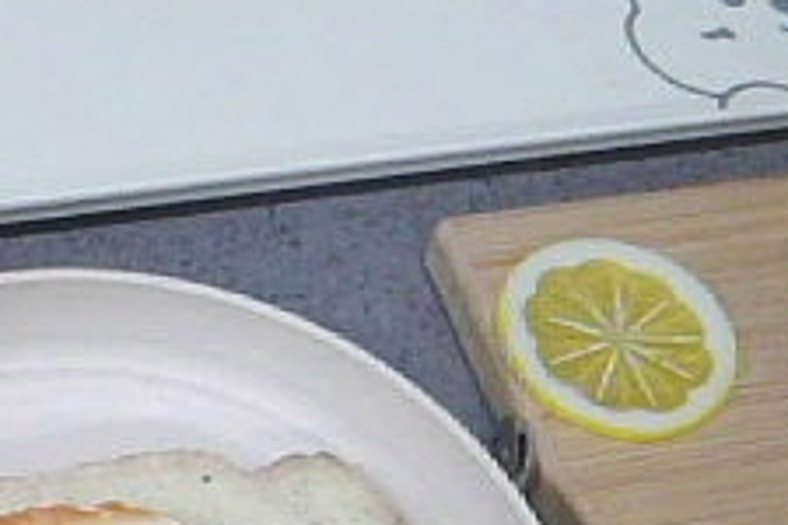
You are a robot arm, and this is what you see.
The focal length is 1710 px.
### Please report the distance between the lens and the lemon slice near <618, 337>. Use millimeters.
408mm.

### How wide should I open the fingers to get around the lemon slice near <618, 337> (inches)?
2.3in.

